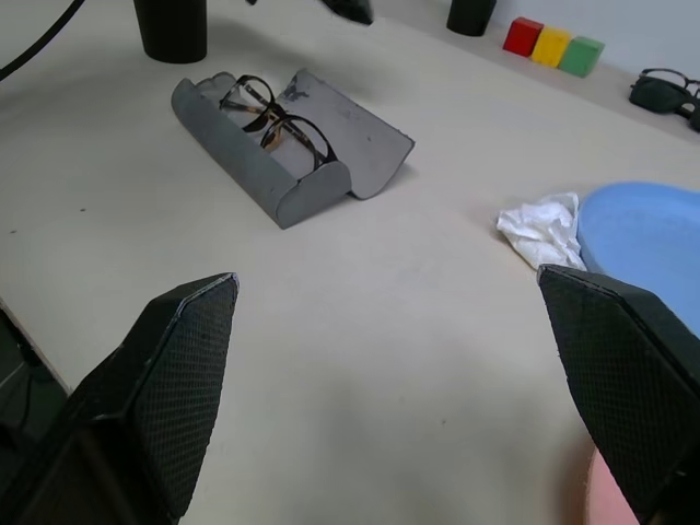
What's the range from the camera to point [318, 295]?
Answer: 23.3 centimeters
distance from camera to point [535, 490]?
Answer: 17.0 centimeters
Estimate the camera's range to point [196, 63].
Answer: 43.1 centimeters
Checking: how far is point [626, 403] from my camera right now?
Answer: 6.9 centimeters
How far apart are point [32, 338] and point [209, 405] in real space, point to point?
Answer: 16.4 centimeters
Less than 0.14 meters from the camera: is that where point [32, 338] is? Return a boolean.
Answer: False
